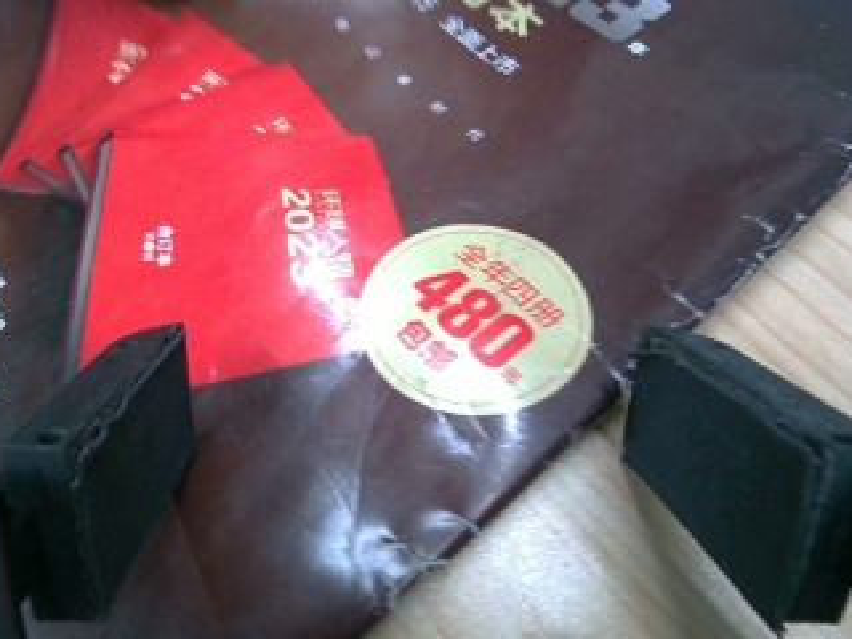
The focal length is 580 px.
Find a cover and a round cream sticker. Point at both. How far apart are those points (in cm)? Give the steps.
Cover: pixel (613, 139), depth ~ 12.8 cm
Round cream sticker: pixel (472, 310), depth ~ 10.8 cm
Offset across the image ~ 5.2 cm
Depth offset = 12.8 - 10.8 = 2.0 cm
Straight-line distance = sqrt(offset across the image**2 + depth offset**2) = sqrt(5.2**2 + 2.0**2) = 5.6 cm
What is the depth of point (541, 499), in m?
0.10
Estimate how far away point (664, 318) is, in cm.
10.5
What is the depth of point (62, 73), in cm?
14.2
